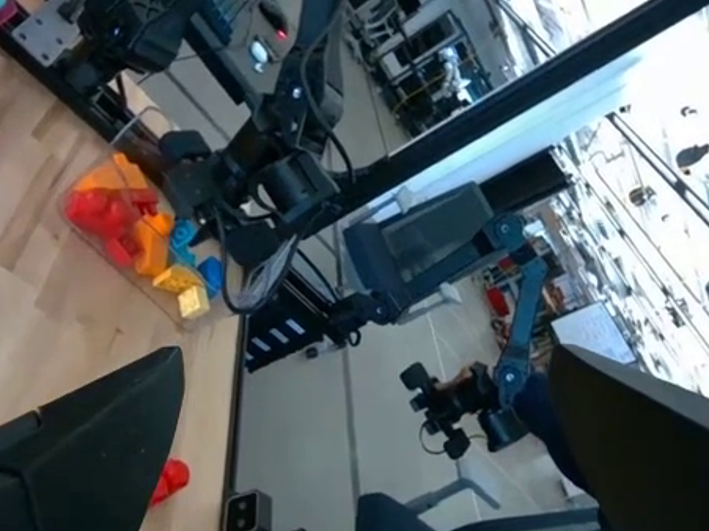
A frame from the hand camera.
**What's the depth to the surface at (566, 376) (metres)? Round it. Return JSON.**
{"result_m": 0.1}

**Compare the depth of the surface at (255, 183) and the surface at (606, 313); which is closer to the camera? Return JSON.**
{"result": "surface at (255, 183)"}

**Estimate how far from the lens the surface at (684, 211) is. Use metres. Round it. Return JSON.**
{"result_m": 4.5}

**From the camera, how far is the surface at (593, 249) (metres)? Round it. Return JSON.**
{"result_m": 4.8}

